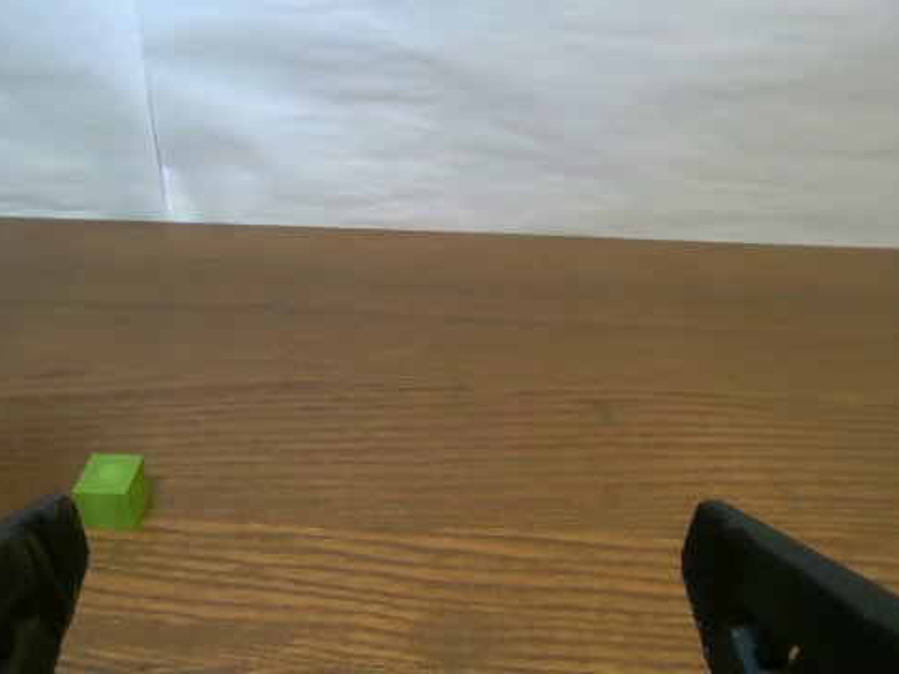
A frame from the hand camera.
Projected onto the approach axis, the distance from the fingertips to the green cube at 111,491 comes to 150 mm.
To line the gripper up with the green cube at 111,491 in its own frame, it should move 133 mm left and 129 mm down.
